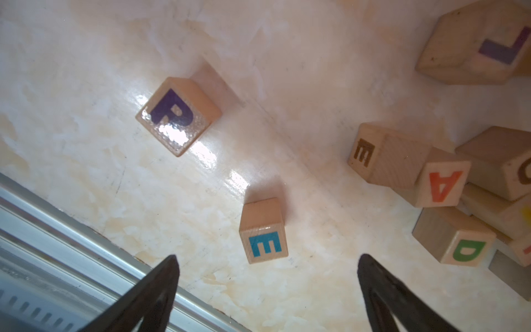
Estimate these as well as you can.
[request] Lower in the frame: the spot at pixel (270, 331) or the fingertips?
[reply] the spot at pixel (270, 331)
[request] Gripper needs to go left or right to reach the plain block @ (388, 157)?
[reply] right
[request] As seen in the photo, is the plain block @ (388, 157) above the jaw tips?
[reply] yes
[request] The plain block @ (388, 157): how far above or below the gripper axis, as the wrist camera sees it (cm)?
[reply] up by 4.1
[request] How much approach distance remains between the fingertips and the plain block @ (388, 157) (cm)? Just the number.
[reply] 3.6
